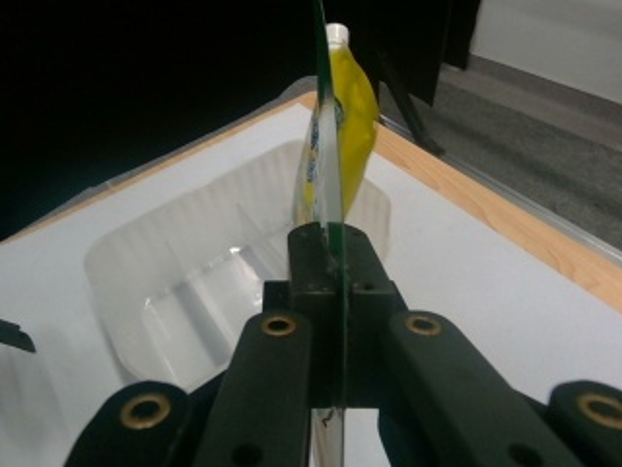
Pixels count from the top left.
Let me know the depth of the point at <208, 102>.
I'd estimate 57.0 inches.
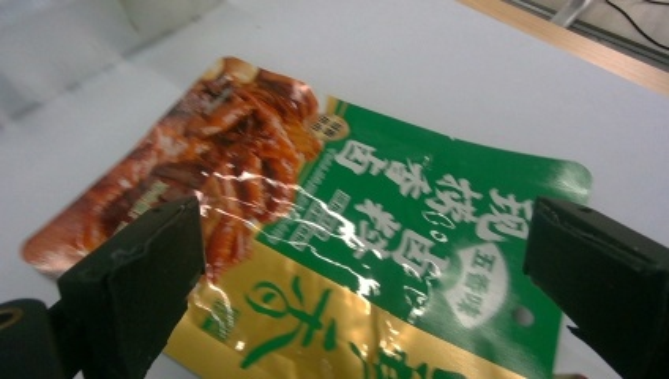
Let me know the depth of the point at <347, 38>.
I'd estimate 10.0 inches.
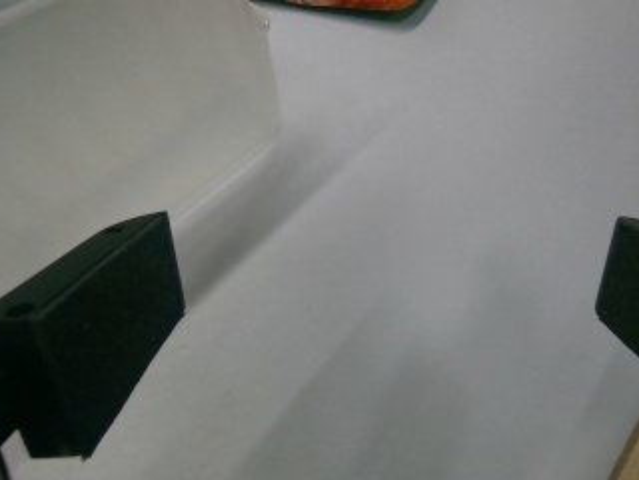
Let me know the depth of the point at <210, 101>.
I'd estimate 6.5 inches.
